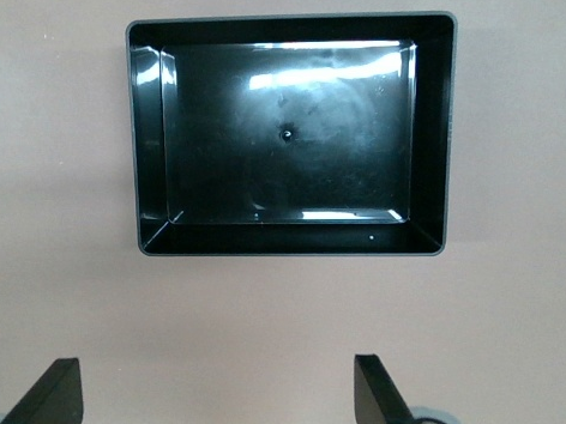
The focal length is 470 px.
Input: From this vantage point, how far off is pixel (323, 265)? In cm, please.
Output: I'd estimate 59.7 cm.
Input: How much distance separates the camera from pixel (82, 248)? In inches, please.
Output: Around 23.2 in.
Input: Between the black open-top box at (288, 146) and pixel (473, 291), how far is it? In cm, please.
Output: Roughly 29.6 cm in a straight line.
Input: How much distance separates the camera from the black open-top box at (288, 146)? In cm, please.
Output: Maybe 56.3 cm.
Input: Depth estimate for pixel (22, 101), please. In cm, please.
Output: That's 54.9 cm.
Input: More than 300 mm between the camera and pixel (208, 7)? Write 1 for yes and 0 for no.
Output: 1
